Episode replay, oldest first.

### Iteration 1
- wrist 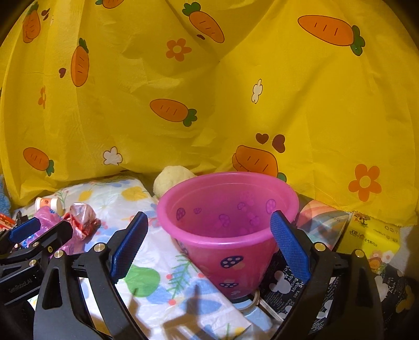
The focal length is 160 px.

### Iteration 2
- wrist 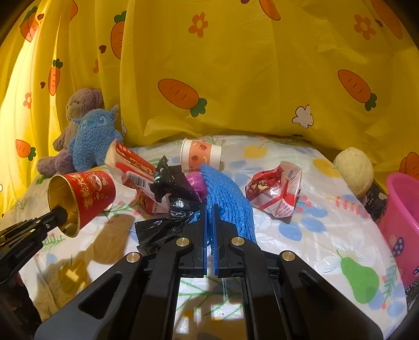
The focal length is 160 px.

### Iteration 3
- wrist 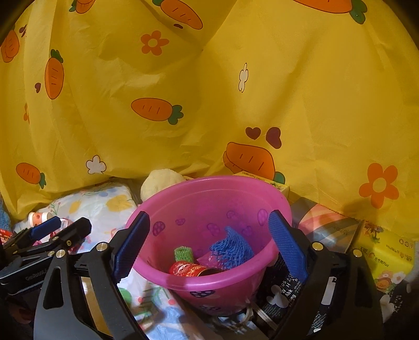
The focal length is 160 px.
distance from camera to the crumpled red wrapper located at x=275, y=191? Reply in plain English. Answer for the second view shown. The crumpled red wrapper located at x=275, y=191 is at a depth of 21 cm.
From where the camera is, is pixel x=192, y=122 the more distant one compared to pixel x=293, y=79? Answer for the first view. yes
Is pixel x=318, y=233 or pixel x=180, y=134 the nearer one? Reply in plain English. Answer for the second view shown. Between pixel x=318, y=233 and pixel x=180, y=134, the one more in the foreground is pixel x=318, y=233.
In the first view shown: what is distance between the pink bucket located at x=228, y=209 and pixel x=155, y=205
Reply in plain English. The pink bucket located at x=228, y=209 and pixel x=155, y=205 sit about 19 cm from each other.
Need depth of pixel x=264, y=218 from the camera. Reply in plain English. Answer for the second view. Pixel x=264, y=218 appears at a camera distance of 22 cm.
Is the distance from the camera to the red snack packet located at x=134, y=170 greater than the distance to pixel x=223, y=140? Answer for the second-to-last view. no
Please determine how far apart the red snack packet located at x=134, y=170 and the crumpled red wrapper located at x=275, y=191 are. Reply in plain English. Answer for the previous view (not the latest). From the red snack packet located at x=134, y=170 to the crumpled red wrapper located at x=275, y=191 it is 19 cm.
